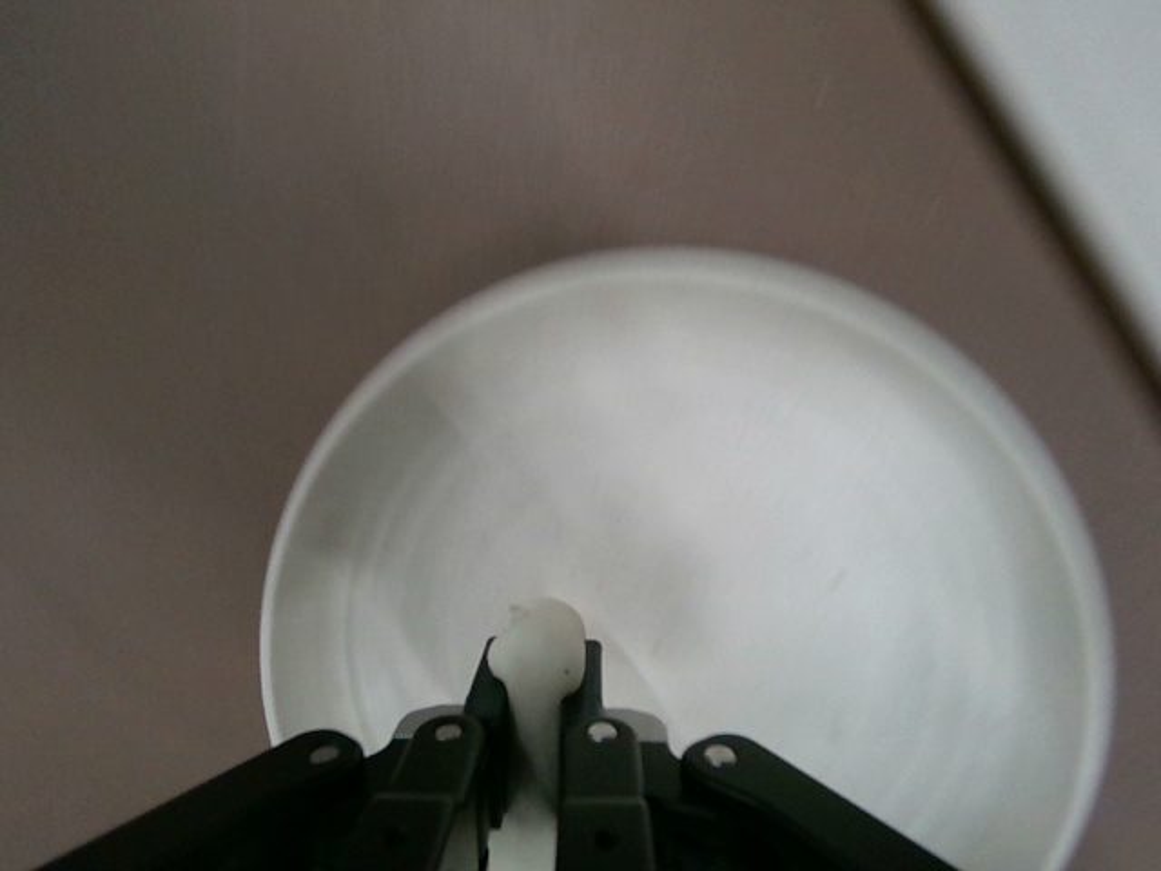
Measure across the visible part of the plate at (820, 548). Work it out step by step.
True span ≈ 20.3 cm
Edges: (308, 460), (1106, 608)
Span in pixels = sqrt((1106 - 308)^2 + (608 - 460)^2) = 812 px
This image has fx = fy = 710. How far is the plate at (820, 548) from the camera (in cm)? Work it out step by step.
Distance = focal length * true span / span in pixels = 710 * 20.3 / 812 = 17.8 cm
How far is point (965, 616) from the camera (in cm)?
17.5
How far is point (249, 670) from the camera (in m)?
0.20
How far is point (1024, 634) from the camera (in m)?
0.17
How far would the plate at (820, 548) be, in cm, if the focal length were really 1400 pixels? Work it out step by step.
Distance = focal length * true span / span in pixels = 1400 * 20.3 / 812 = 35.0 cm
